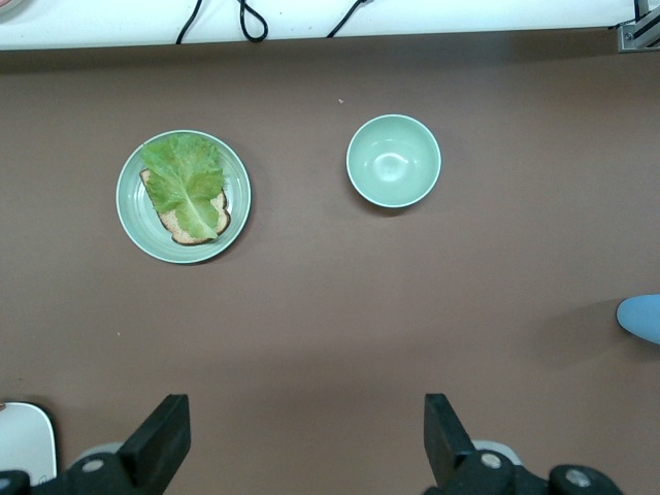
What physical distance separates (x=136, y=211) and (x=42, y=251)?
16.2 centimetres

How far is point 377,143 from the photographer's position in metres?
0.601

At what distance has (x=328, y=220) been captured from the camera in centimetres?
61.8

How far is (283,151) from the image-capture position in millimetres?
620

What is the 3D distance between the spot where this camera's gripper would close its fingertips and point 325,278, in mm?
450

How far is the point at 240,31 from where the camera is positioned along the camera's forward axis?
0.628 m

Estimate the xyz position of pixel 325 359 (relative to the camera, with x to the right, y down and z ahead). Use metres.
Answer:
(-0.012, 0.164, 0.610)

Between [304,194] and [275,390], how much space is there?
0.303 m

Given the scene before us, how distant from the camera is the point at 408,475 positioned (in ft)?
1.984

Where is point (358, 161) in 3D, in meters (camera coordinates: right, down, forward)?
(0.037, -0.135, 0.596)

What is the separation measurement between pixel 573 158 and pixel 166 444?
0.694 m

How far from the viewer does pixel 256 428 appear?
0.604 metres

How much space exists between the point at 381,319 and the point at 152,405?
0.372m

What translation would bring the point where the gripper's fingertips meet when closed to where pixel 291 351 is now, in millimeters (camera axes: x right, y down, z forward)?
(-54, 89, 445)

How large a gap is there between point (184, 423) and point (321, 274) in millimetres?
470

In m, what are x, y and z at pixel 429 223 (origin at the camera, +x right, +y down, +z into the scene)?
(0.149, -0.044, 0.619)

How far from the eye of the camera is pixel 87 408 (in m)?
0.602

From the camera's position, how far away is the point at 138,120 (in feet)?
2.027

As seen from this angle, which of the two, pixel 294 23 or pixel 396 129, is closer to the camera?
pixel 396 129

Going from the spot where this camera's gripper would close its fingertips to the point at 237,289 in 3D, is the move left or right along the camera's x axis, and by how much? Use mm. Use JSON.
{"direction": "left", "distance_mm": 136}

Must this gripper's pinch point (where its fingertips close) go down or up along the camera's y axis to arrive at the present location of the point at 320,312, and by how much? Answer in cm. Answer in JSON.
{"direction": "down", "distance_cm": 3.1}

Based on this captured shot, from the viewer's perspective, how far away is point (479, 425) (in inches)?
24.00

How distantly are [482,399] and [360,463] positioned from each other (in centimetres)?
21.0
